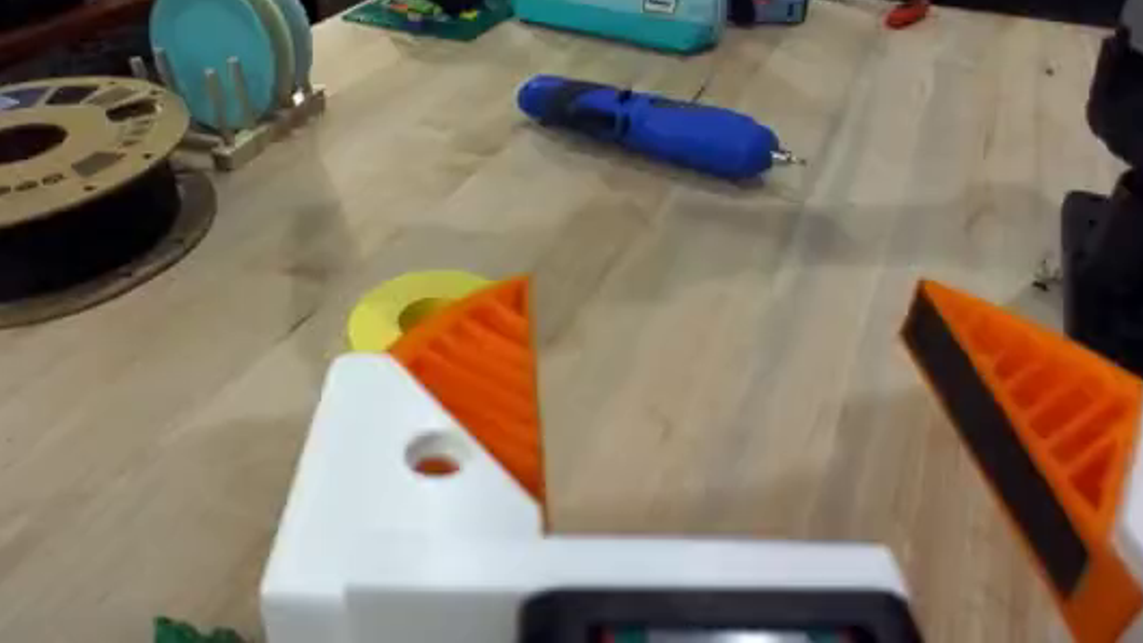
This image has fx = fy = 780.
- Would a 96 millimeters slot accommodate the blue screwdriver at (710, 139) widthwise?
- Yes.
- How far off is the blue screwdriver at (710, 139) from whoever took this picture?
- 0.546 meters.
